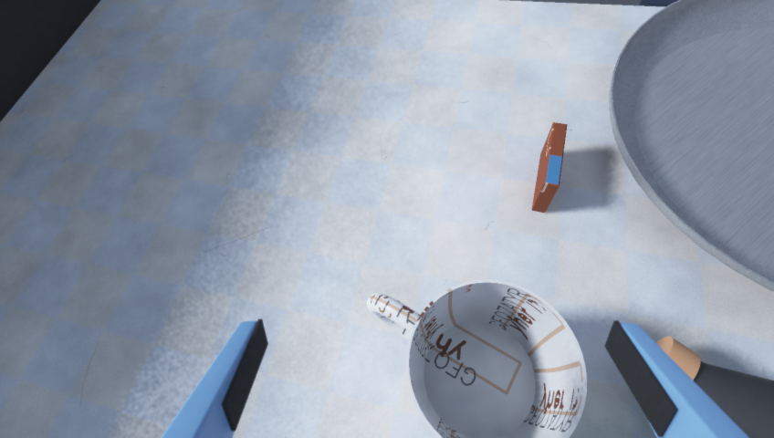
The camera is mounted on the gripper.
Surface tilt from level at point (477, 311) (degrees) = 84
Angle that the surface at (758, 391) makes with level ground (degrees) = 34
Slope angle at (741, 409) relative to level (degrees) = 26
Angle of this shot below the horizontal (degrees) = 63
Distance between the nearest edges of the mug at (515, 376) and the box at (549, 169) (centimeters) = 8.2
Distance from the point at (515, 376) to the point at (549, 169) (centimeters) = 12.8
